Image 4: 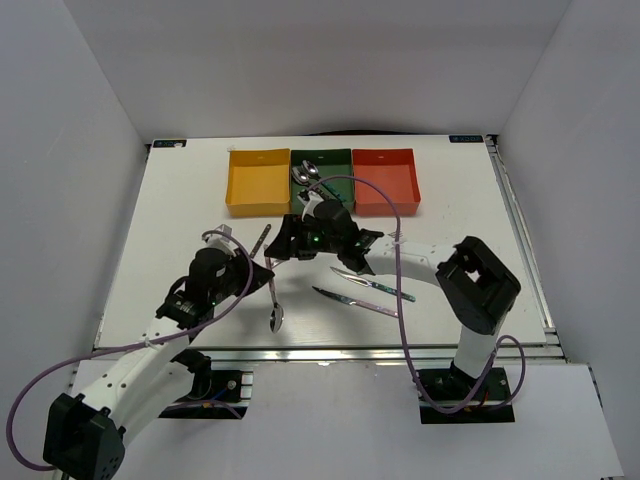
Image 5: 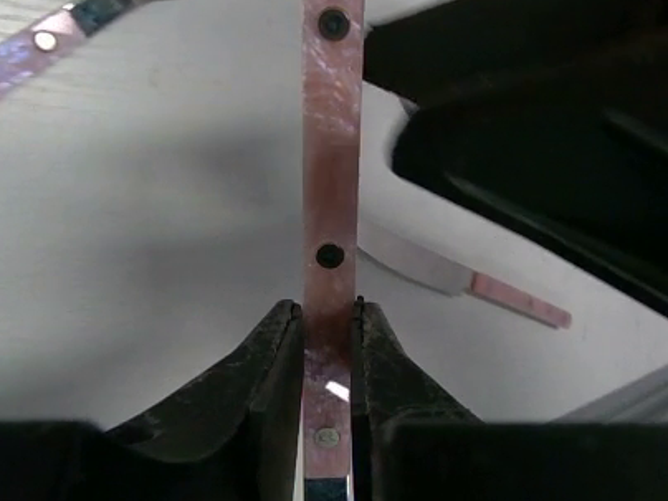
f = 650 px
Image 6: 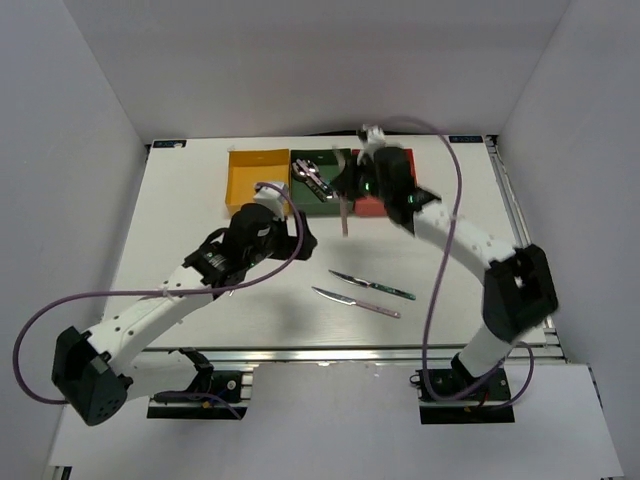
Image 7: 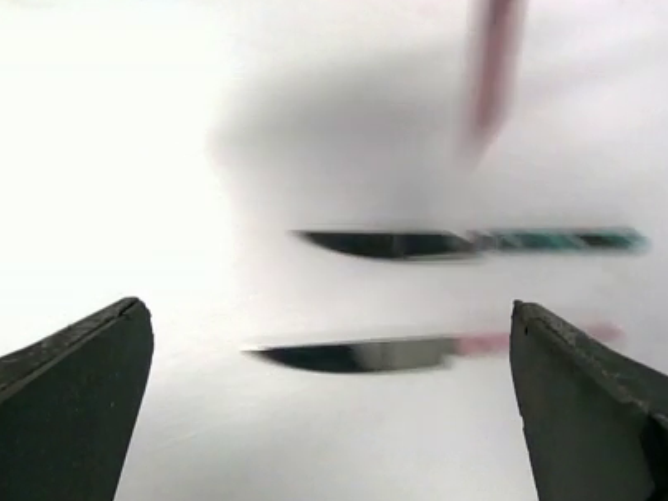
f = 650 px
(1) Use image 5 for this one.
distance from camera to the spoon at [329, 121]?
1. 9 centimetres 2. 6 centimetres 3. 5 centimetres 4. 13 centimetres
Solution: 4. 13 centimetres
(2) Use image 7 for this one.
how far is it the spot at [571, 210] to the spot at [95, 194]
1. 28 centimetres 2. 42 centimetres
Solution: 1. 28 centimetres
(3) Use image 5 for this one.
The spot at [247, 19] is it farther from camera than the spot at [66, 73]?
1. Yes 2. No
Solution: 1. Yes
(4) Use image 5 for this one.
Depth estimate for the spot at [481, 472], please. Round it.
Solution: 3 centimetres
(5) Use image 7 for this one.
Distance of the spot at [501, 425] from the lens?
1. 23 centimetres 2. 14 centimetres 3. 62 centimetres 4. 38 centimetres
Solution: 4. 38 centimetres
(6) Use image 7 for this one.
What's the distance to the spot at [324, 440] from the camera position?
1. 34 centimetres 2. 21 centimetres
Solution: 1. 34 centimetres
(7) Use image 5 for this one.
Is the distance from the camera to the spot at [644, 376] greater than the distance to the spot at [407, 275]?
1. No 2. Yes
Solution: 2. Yes
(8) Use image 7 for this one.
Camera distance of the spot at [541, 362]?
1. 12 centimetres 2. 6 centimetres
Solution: 1. 12 centimetres
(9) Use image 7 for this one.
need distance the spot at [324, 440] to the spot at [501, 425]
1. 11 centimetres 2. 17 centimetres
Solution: 1. 11 centimetres
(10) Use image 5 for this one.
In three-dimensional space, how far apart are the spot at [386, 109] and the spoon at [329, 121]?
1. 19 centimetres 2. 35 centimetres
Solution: 1. 19 centimetres
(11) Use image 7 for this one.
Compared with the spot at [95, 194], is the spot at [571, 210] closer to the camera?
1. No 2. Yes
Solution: 1. No
